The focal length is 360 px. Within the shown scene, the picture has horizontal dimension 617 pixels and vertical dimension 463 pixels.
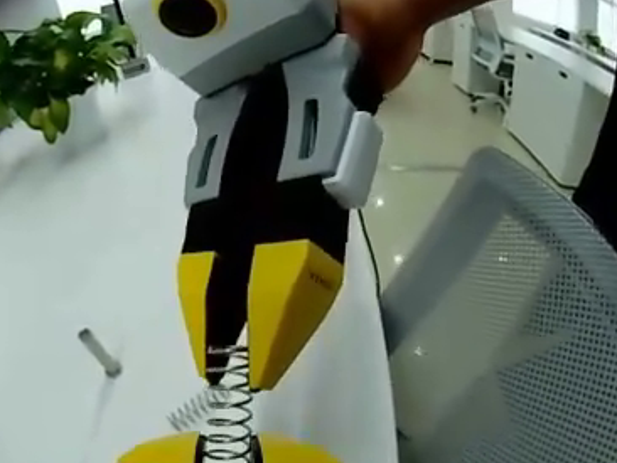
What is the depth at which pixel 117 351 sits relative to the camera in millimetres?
271

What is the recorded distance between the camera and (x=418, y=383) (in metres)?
0.278

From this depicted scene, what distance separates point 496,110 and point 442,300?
331.5 centimetres

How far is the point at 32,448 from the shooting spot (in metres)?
0.186

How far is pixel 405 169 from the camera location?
2.022m

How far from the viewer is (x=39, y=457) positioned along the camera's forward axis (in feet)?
0.596

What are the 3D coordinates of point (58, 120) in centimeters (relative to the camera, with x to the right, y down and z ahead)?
(-46.7, -23.5, 54.3)

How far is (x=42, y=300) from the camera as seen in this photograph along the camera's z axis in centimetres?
31.6

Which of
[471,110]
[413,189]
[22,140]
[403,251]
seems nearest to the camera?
[22,140]

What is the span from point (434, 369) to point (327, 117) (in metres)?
0.237

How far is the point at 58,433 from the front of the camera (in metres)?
0.202

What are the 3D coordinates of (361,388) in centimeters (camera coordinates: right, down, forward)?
(4.4, 11.6, 25.0)

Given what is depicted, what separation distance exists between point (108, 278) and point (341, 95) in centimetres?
33.4

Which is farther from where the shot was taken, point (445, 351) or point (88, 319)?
point (88, 319)

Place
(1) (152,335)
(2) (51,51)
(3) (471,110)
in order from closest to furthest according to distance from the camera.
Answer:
1. (1) (152,335)
2. (2) (51,51)
3. (3) (471,110)

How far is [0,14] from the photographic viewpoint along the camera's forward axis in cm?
322.9

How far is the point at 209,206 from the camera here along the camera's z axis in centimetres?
13.4

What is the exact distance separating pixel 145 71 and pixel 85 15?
75.8 cm

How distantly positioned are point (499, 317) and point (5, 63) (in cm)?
80.0

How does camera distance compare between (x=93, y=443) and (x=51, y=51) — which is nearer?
(x=93, y=443)

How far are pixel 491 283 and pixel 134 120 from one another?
0.791 meters

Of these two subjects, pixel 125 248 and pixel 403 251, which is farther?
pixel 403 251

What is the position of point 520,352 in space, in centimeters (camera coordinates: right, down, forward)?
(15.0, 7.5, 20.4)
